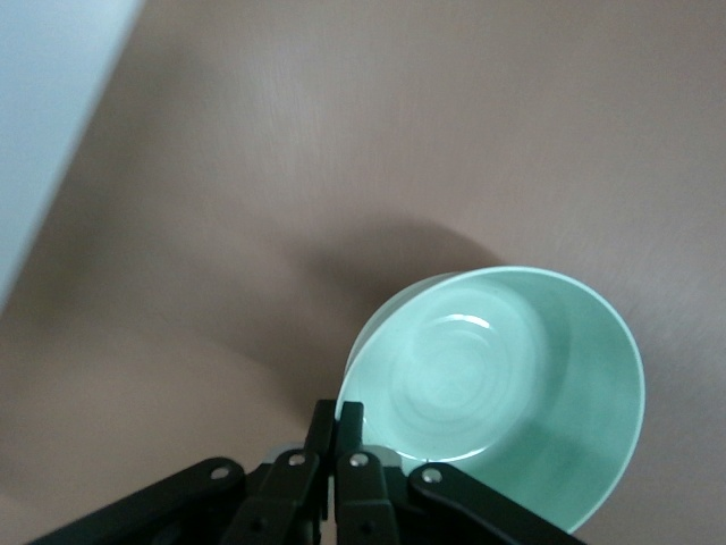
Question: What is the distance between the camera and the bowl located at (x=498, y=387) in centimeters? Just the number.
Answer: 20.7

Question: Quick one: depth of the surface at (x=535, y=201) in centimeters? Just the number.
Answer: 19.7

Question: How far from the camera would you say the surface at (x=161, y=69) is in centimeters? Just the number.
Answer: 19.2

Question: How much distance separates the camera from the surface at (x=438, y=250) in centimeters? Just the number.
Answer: 20.3

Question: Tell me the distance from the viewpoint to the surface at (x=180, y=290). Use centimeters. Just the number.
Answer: 21.0

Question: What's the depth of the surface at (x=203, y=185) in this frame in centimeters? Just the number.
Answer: 20.1

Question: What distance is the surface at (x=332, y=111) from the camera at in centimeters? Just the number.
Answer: 19.3

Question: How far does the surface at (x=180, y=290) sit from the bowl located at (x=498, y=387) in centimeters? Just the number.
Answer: 15.8

